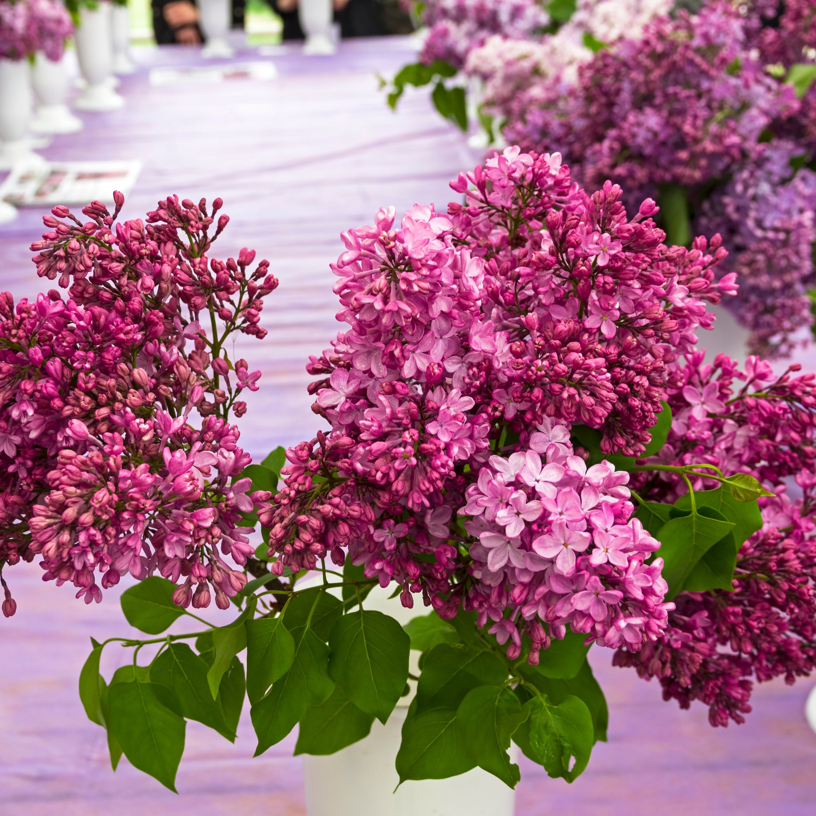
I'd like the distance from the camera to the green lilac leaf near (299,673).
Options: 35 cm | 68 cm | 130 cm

68 cm

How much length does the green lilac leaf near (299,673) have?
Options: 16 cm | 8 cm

8 cm

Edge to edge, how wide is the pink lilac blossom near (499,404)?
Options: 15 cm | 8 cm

15 cm

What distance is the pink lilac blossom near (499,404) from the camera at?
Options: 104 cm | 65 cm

65 cm

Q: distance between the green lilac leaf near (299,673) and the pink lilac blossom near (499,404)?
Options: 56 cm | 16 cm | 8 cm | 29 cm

16 cm

